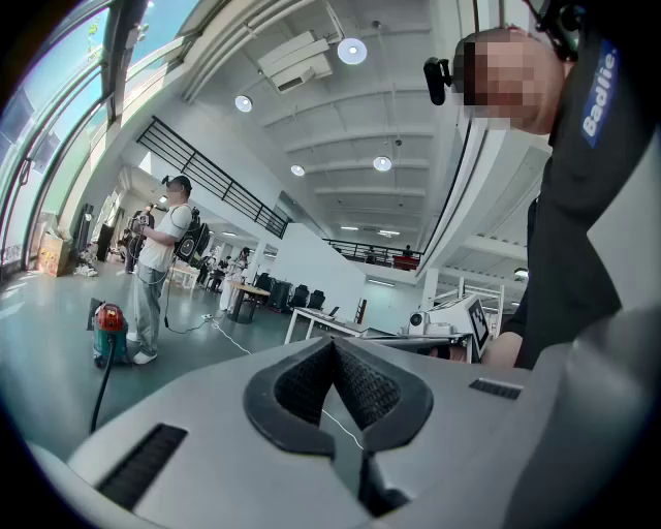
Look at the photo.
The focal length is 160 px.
<question>What's the depth to pixel [312, 120] in m? Round it. Use a full sentence.</question>
<answer>In camera coordinates, pixel [312, 120] has a depth of 4.1 m.</answer>
<question>Is pixel [412, 227] nearer the camera than pixel [389, 128], or is it the reverse? Use a full sentence.</question>
<answer>Checking pixel [412, 227] against pixel [389, 128], the one with less depth is pixel [389, 128].</answer>
<question>Between pixel [191, 222] and pixel [225, 217], what's closest to the camera? Use a full sentence.</question>
<answer>Between pixel [191, 222] and pixel [225, 217], the lens is nearest to pixel [191, 222].</answer>
<question>How much farther than pixel [316, 334] is pixel [372, 169] from the camera in m? Round it. Use a full sentence.</question>
<answer>Pixel [372, 169] sits deeper in the scene than pixel [316, 334], by 1.7 m.</answer>
